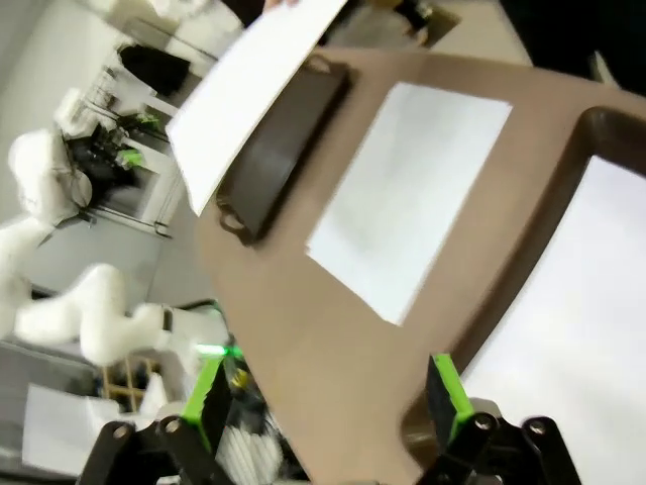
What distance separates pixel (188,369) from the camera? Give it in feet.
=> 3.0
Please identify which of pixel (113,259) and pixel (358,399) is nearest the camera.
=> pixel (358,399)
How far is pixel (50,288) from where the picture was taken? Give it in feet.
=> 12.2
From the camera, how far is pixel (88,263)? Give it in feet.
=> 12.7
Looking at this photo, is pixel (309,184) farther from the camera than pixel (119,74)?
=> No
